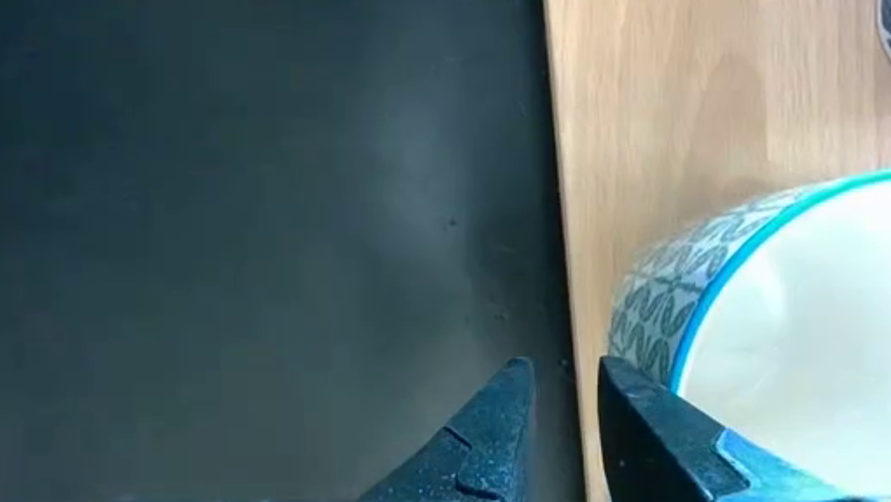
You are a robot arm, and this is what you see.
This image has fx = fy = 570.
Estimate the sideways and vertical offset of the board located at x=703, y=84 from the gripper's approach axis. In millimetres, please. right: 49, up: 55
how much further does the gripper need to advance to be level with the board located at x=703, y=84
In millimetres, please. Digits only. 108
